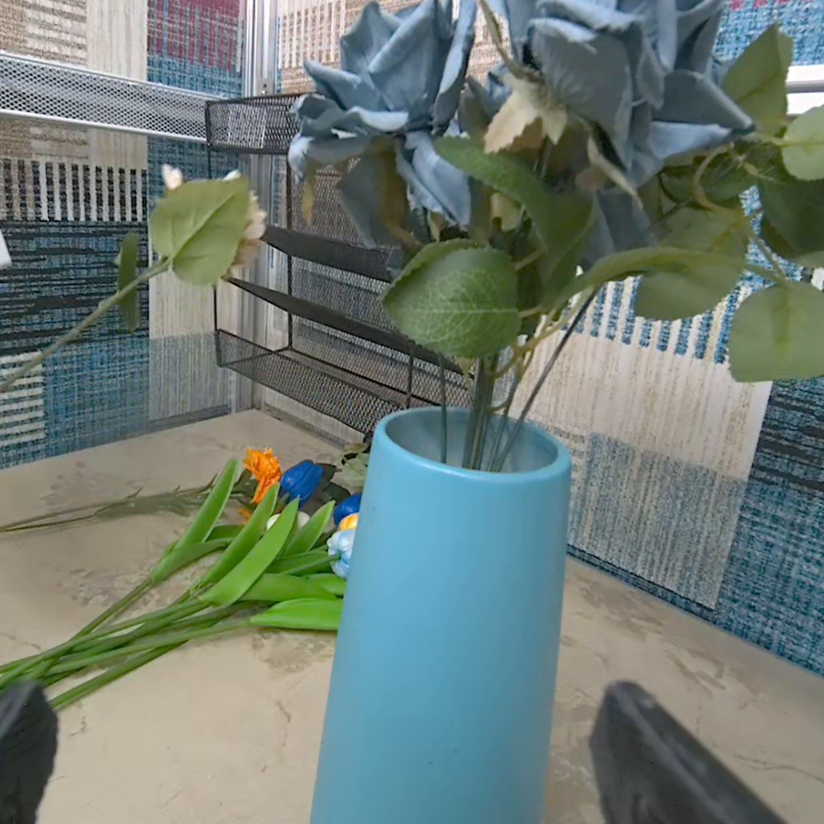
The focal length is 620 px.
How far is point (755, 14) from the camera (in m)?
0.46
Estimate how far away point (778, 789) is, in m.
0.36
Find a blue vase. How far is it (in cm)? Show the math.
Location: (441, 698)
Edge pixels: (333, 665), (553, 687)
Apparent size = sqrt((553 - 333)**2 + (687 - 665)**2) = 221 px
Physical size ~ 8.0 cm
Depth = focal length * physical size / apparent size = 620 * 8.0 / 221 = 22.4 cm
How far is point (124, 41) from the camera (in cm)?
73.7
